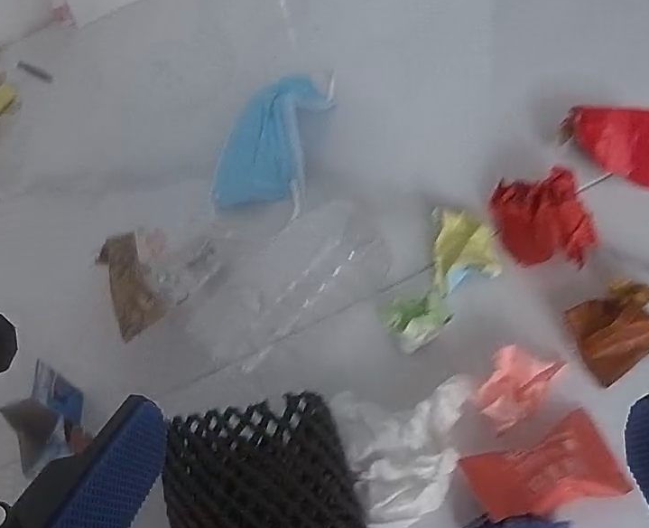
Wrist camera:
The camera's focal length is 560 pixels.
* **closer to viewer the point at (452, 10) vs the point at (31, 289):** the point at (31, 289)
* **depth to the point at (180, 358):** 14.3 inches
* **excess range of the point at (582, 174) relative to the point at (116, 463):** 11.1 inches
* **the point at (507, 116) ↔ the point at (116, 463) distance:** 16.5 inches
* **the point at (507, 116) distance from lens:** 17.1 inches
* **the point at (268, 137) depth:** 17.0 inches
